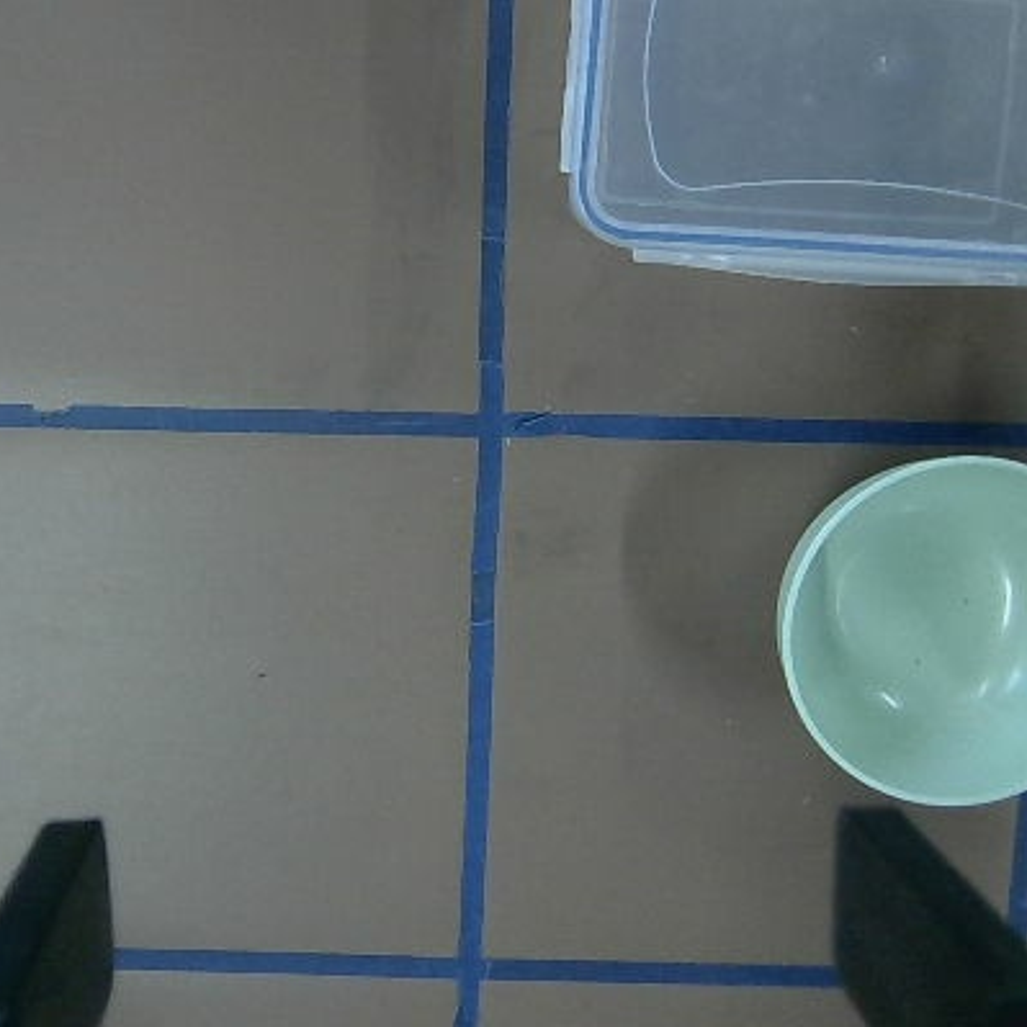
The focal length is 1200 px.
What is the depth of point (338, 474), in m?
0.501
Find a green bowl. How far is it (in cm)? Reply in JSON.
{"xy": [956, 603], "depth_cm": 49.8}
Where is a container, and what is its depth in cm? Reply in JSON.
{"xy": [848, 73], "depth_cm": 41.8}
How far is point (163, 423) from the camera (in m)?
0.500
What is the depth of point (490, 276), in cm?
49.2
